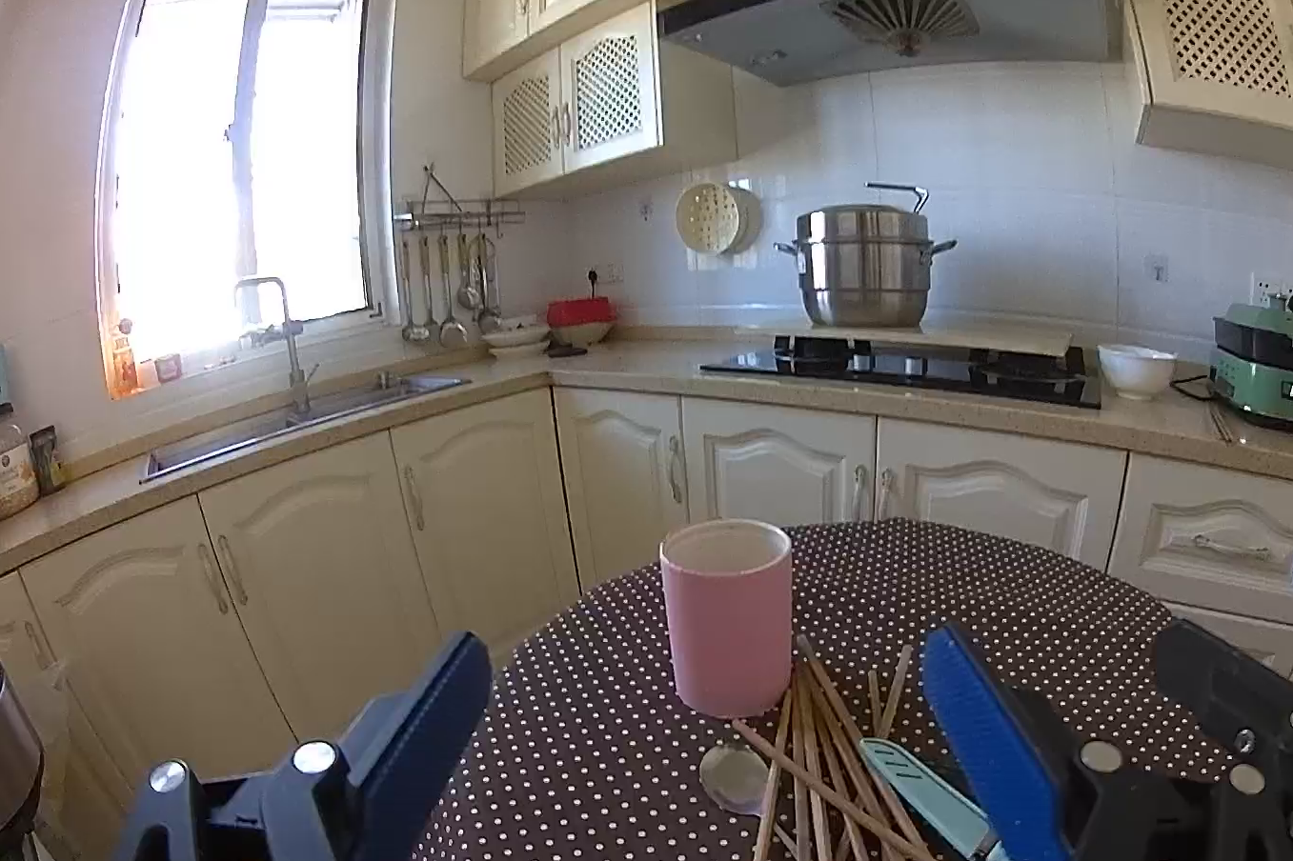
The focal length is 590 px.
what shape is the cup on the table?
it's a cylinder with an open top.
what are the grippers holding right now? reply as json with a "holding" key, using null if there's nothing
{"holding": null}
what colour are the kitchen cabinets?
cream / off-white
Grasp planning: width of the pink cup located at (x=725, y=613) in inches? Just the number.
3.0
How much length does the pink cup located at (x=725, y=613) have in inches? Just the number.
5.3
